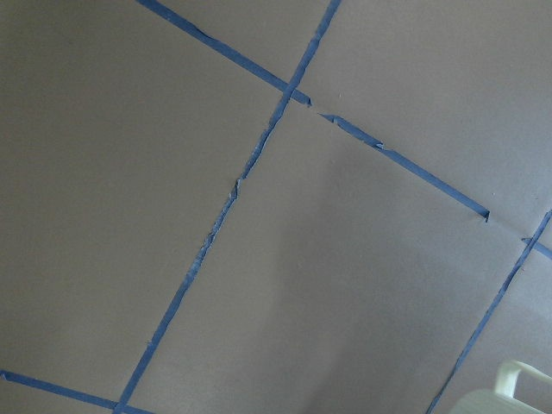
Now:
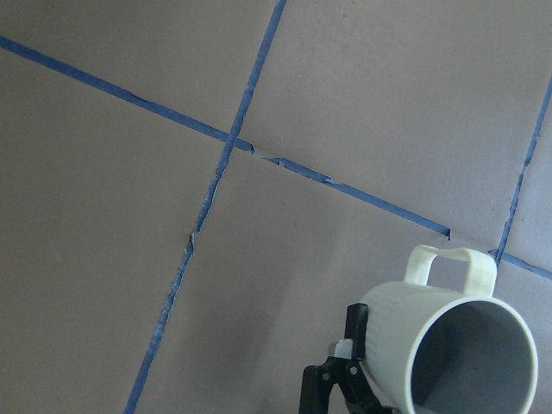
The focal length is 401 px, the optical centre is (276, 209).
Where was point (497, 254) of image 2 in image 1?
[530, 242]
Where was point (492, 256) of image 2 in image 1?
[524, 244]
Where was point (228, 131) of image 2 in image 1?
[288, 81]
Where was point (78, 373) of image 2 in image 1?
[118, 292]
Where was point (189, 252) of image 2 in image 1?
[233, 197]
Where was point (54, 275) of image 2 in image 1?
[105, 200]
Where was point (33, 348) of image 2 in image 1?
[80, 264]
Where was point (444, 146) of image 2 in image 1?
[504, 126]
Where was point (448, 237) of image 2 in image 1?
[485, 219]
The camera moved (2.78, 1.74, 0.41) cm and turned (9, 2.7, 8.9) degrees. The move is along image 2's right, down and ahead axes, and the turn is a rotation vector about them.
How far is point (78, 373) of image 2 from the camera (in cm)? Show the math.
Match in image 1: (118, 292)
Lens distortion: small
Corrected for the turn = (118, 292) rotated by (-9, -2.7, -8.9) degrees = (108, 390)
Shift in x = 108 - 78 = 30 px
Pixels from centre = 108 - 276 = -168 px
Depth = (focal length * move right - pixels from centre * move ahead) / shift = (401 * 2.78 - (-168) * 0.41) / 30 = (1114.78 - (-68.88)) / 30 = 1183.66 / 30 = 39.5 cm
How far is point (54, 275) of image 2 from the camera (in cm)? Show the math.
Match in image 1: (105, 200)
Lens distortion: small
Corrected for the turn = (105, 200) rotated by (-9, -2.7, -8.9) degrees = (85, 293)
Shift in x = 85 - 54 = 31 px
Pixels from centre = 85 - 276 = -191 px
Depth = (focal length * move right - pixels from centre * move ahead) / shift = (401 * 2.78 - (-191) * 0.41) / 31 = (1114.78 - (-78.31)) / 31 = 1193.09 / 31 = 38.5 cm
